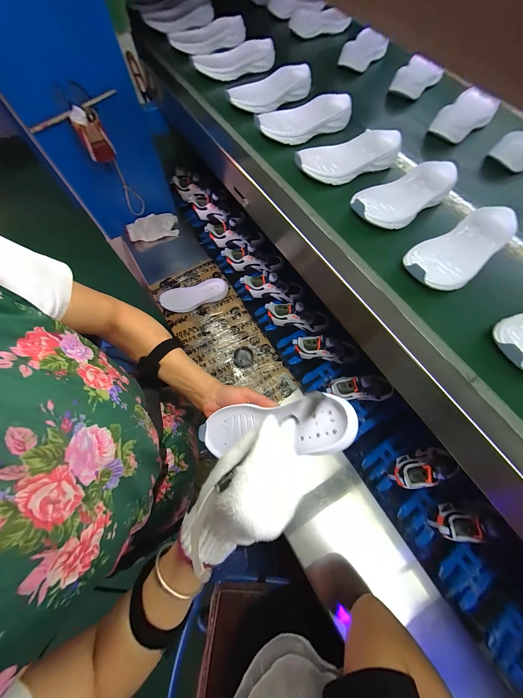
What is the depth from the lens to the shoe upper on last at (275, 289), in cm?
76.7
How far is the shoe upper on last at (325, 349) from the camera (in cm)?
69.1
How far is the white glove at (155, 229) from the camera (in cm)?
85.1
